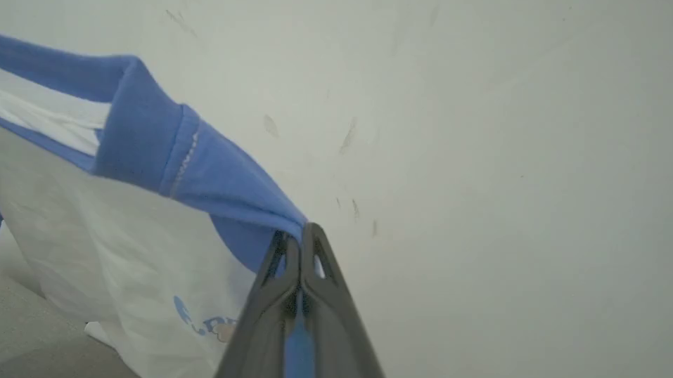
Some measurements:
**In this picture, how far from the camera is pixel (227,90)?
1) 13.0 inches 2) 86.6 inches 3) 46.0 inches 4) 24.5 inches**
1) 13.0 inches

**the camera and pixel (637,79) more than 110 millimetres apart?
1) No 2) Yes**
2) Yes

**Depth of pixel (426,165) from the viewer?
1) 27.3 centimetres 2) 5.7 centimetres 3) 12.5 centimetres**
1) 27.3 centimetres

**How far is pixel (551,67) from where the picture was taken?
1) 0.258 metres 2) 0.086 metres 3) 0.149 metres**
1) 0.258 metres

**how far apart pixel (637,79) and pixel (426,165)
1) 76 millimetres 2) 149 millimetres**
2) 149 millimetres

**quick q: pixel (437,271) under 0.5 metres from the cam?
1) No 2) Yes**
2) Yes

